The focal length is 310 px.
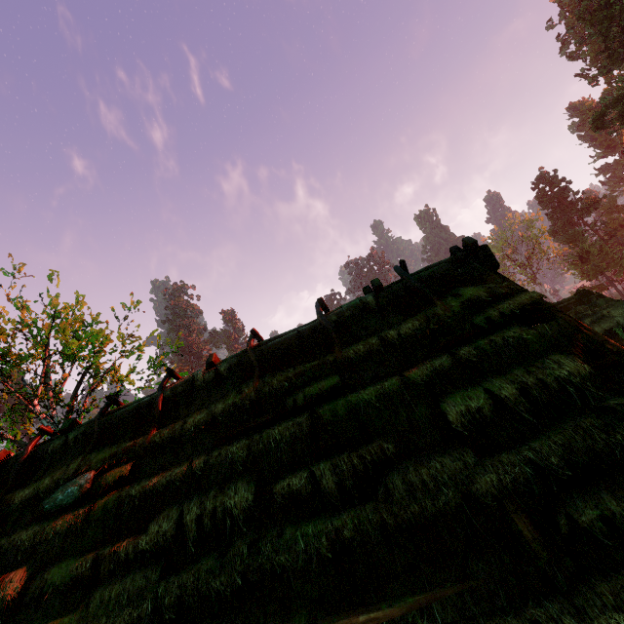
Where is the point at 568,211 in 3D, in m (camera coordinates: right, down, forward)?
(41.64, -16.35, 50.56)

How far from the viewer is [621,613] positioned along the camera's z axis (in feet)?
6.92

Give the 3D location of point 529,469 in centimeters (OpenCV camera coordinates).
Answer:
(211, 152, 302)

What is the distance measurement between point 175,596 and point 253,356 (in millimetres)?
3836

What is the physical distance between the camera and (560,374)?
356cm

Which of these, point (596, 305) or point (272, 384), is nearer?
point (272, 384)

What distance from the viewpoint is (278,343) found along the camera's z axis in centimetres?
656

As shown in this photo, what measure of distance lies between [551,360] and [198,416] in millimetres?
5590

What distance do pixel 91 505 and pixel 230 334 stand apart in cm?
7103

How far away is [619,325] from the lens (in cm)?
2261

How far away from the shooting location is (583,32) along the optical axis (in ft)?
190

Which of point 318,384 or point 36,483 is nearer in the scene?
point 318,384

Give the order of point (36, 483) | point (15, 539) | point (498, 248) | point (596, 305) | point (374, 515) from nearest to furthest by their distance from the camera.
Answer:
point (374, 515), point (15, 539), point (36, 483), point (596, 305), point (498, 248)

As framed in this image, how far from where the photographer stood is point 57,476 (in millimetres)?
6262

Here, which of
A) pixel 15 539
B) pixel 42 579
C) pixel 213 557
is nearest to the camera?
pixel 213 557

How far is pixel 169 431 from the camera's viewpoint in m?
5.88

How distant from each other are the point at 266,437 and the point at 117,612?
2.48 metres

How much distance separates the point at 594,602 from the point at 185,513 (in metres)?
4.28

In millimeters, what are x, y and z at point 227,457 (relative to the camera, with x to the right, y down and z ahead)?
(-1281, 2214, 4738)

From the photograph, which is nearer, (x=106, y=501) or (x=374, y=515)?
(x=374, y=515)

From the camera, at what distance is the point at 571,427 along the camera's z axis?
3.12 meters

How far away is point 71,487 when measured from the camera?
5637 mm

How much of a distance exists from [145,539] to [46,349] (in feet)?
48.3
